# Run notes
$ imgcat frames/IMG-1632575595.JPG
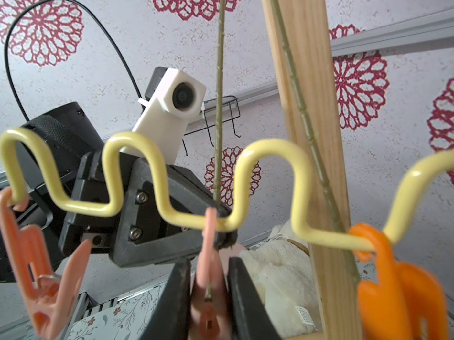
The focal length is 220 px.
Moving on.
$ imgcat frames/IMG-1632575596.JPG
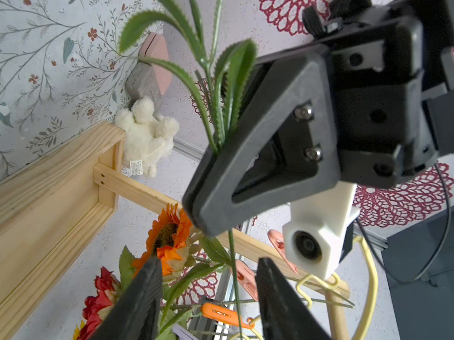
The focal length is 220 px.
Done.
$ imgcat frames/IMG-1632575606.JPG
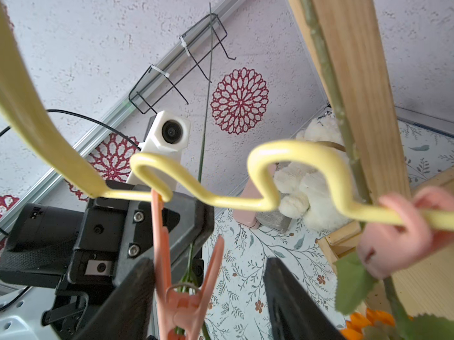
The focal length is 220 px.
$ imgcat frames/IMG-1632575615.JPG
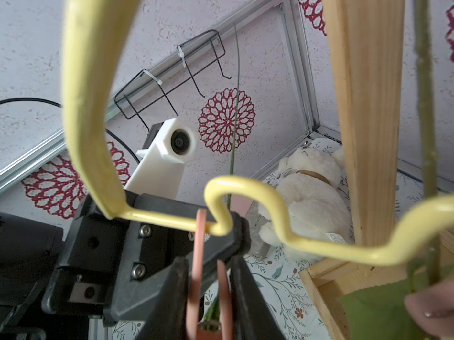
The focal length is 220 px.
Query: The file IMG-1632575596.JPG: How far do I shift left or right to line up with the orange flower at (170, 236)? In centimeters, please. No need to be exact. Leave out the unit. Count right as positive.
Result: -5
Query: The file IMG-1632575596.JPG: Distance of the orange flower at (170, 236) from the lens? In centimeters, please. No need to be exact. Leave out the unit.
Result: 25
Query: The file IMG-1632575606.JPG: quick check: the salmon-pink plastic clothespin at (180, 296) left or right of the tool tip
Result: left
